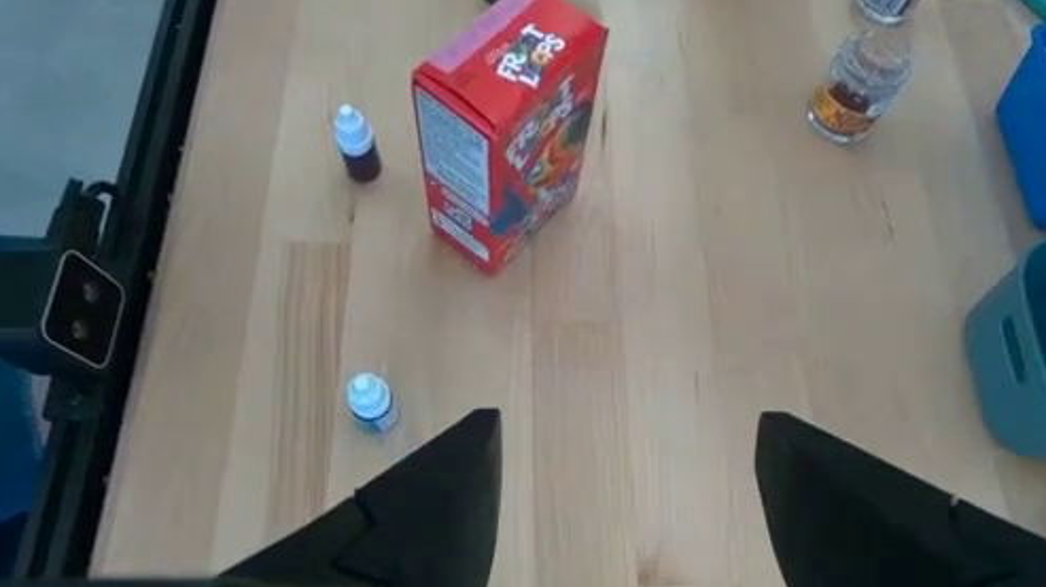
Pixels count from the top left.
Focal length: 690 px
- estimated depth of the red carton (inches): 10.1
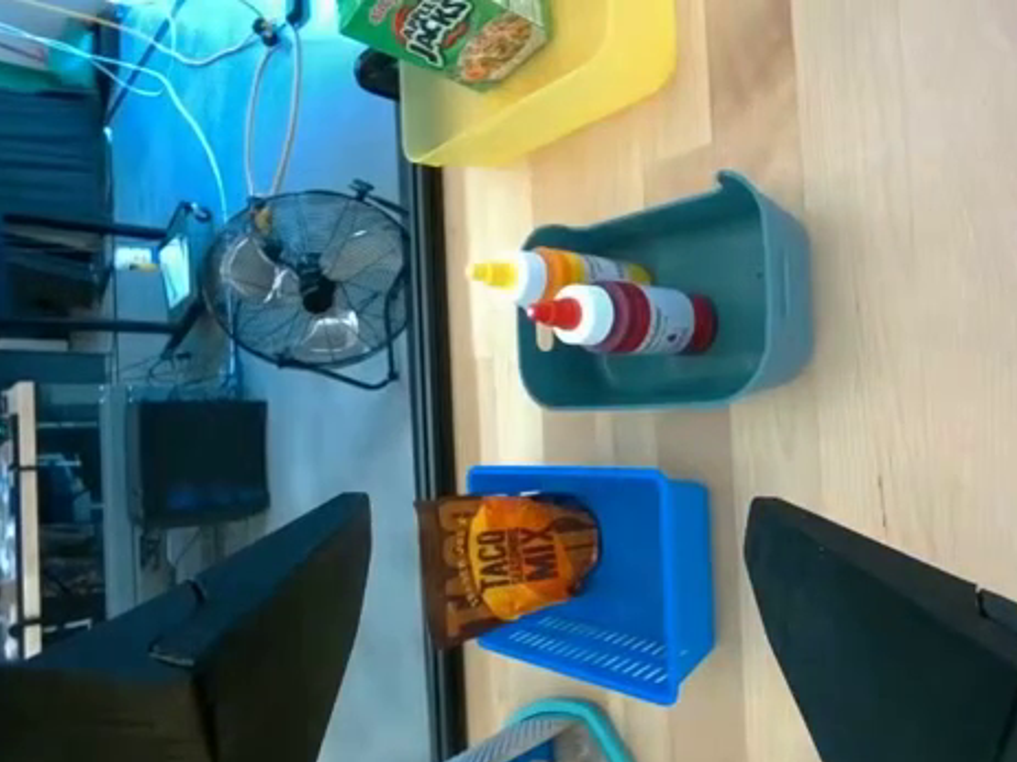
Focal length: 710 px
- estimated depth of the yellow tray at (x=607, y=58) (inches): 14.4
